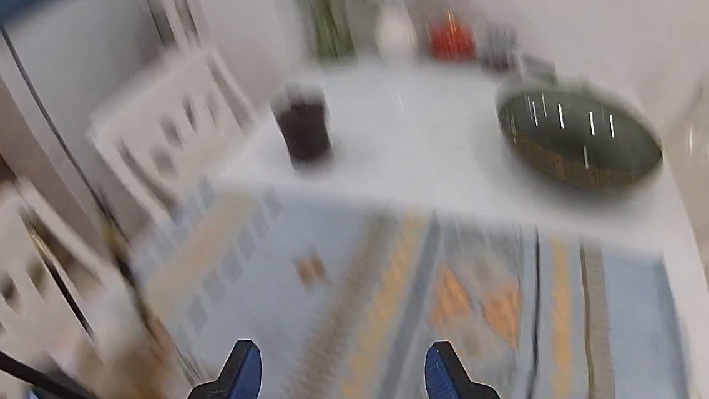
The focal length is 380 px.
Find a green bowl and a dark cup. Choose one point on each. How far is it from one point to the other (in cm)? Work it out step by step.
Green bowl: at (578, 138), depth ≈ 48.6 cm
Dark cup: at (301, 118), depth ≈ 49.4 cm
Gap in the image plane ≈ 41.9 cm
Depth gap = 49.4 - 48.6 = 0.8 cm
Total distance = √(gap in the image plane² + depth gap²) = √(41.9² + 0.8²) = 41.9 cm
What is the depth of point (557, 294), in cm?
35.9
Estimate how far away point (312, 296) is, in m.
0.410
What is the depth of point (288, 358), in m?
0.363
